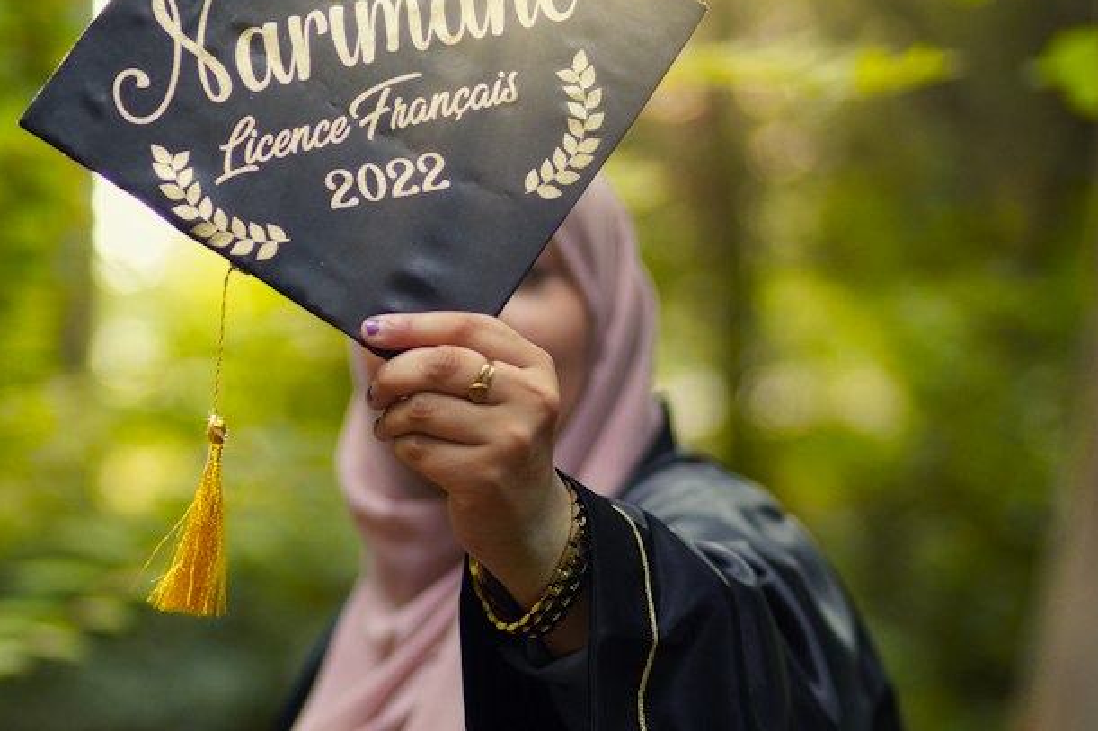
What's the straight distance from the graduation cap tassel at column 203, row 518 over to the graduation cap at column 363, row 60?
0.242 meters
